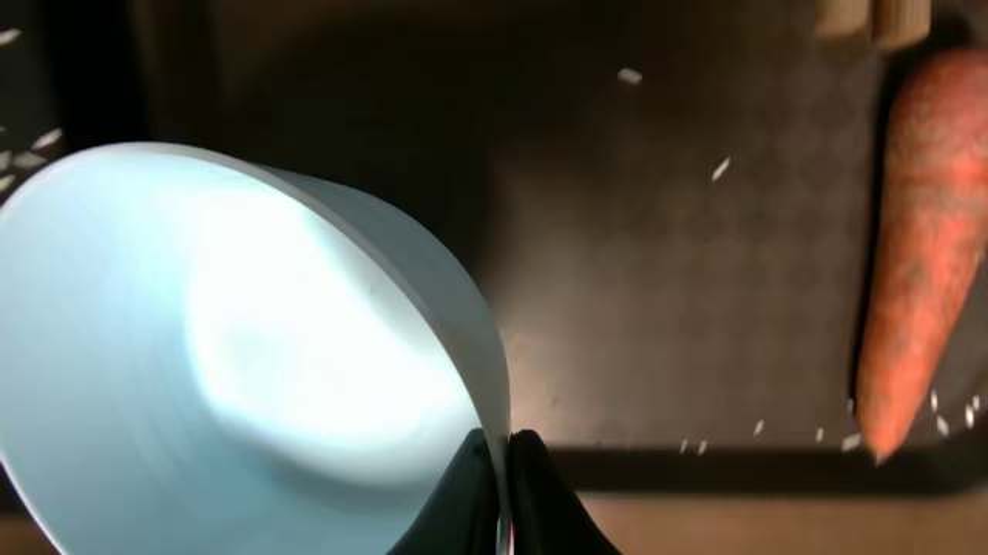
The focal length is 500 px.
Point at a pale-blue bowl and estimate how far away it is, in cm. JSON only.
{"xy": [232, 339], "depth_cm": 13.1}
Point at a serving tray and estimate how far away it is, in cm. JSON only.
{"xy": [649, 309], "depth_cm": 17.2}
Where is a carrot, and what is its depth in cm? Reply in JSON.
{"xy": [911, 264], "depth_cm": 14.8}
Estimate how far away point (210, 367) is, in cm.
13.2
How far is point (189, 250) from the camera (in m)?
0.122
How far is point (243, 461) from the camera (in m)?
0.134
